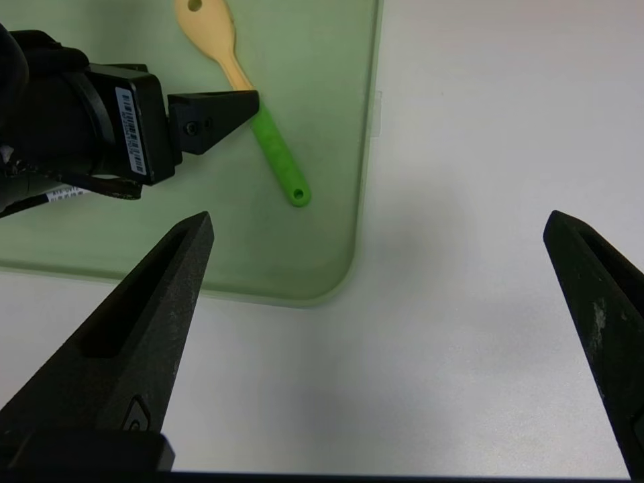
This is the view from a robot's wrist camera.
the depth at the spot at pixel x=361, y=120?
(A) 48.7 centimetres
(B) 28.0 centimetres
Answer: B
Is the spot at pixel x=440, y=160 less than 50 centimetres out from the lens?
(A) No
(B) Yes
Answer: B
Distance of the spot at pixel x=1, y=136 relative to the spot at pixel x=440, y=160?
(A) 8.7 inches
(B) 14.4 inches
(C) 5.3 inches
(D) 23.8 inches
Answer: A
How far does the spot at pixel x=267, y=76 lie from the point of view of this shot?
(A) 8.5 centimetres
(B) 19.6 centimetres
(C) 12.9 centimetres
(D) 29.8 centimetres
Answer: D
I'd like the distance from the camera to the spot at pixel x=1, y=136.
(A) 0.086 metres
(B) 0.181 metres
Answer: B
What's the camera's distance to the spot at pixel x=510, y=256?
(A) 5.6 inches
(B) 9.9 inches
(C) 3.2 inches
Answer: B
